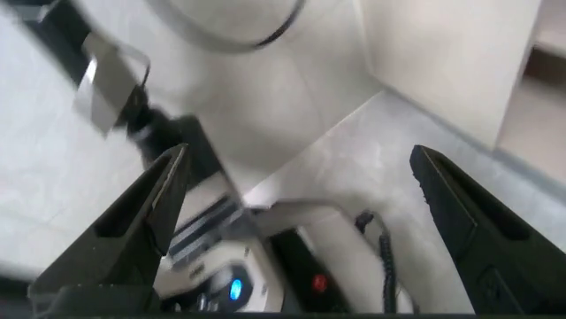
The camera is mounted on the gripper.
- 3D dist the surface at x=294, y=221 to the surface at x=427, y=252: 34.0 cm.
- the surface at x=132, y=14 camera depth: 56.7 cm.
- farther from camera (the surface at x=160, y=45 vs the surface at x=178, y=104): The surface at x=178, y=104.
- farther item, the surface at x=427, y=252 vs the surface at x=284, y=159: The surface at x=284, y=159.
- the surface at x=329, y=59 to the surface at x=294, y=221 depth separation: 19.5 cm.
